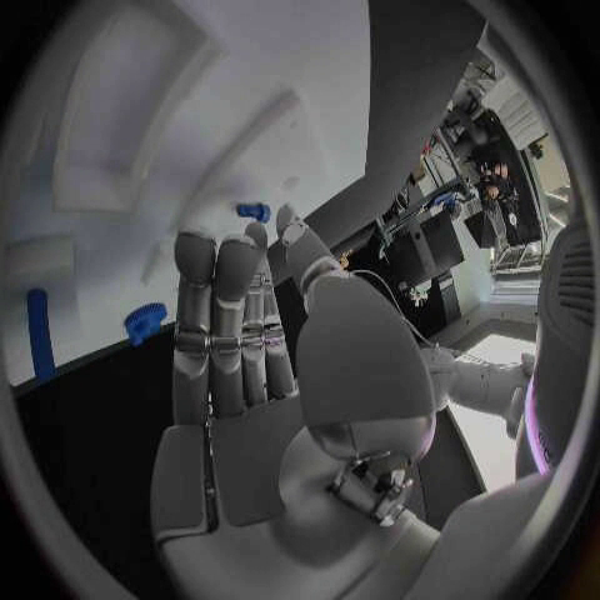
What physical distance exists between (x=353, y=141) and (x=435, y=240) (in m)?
1.093

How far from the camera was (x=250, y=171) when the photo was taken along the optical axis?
0.104 m

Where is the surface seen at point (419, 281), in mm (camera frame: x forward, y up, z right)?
(958, 90, 846)

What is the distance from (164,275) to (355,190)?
0.289 metres

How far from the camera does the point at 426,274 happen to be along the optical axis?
35.16 inches

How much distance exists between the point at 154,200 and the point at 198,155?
0.035 meters

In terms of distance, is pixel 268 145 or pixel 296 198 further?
pixel 296 198

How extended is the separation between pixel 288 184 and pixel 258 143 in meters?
0.059

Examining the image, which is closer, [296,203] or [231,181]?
[231,181]

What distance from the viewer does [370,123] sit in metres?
0.115

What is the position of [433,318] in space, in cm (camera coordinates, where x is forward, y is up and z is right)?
(236.4, -28.2, 243.4)

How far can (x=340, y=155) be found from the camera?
137 millimetres

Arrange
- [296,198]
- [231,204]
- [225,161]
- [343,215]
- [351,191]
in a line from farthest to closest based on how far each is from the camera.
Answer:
[343,215] → [351,191] → [296,198] → [231,204] → [225,161]

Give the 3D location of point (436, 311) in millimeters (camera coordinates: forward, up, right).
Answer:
(2337, -194, 2503)

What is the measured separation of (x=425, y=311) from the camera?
2386mm

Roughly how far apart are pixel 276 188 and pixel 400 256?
3.904 ft

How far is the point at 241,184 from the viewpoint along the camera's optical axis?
110 millimetres

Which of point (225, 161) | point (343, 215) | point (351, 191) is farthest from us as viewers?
point (343, 215)

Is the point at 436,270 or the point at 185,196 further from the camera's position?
the point at 436,270

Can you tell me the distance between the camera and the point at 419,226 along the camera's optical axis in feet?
2.772

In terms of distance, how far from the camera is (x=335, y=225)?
0.374m

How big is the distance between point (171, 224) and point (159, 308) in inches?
5.12

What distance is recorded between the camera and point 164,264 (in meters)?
0.128
